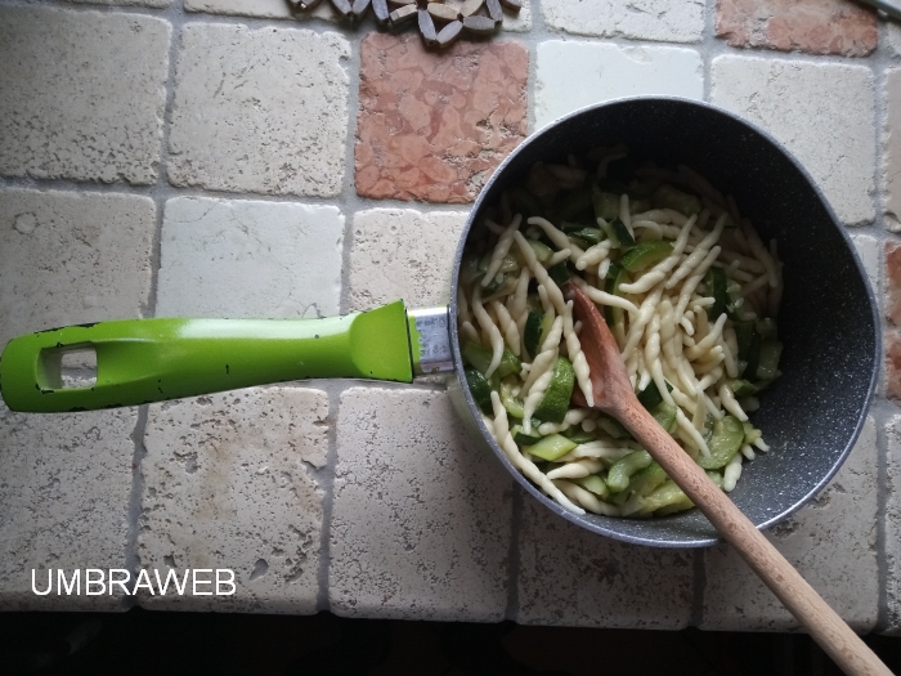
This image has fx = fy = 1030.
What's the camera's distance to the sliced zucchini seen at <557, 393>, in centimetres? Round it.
51
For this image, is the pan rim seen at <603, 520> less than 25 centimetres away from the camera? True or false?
False.
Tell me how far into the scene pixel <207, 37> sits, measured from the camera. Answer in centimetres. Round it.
57
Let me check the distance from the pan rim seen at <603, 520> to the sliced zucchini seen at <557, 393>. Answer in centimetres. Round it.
7
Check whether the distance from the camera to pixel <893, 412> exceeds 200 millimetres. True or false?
True.
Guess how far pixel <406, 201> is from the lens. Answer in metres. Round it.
0.57
